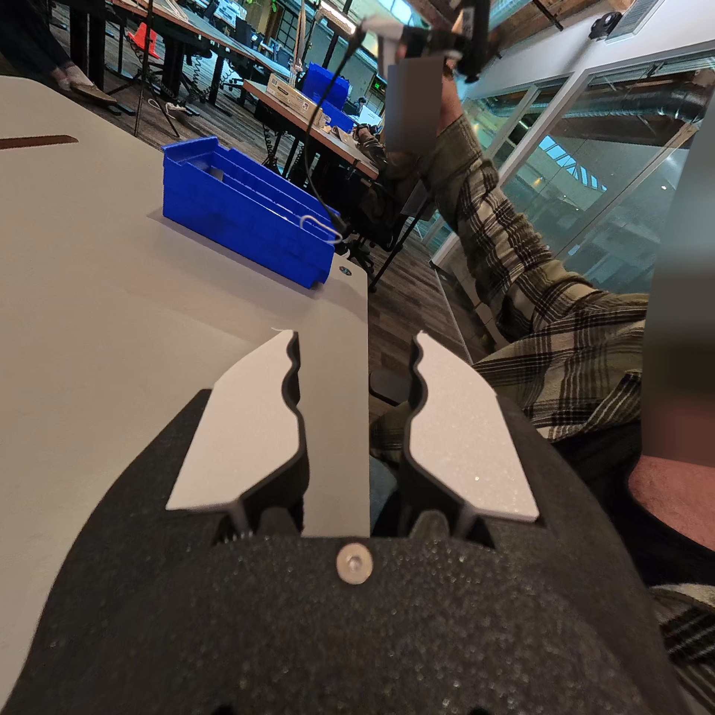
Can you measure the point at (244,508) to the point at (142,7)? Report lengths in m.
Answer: 3.53 metres
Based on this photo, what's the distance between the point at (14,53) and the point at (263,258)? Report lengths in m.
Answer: 3.00 metres
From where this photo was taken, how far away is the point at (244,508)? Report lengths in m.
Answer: 0.06 metres
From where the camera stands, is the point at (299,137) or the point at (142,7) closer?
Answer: the point at (299,137)
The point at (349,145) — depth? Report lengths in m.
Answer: 1.81 metres
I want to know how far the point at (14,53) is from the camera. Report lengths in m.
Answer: 1.91 metres
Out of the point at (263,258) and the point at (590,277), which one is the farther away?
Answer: the point at (590,277)
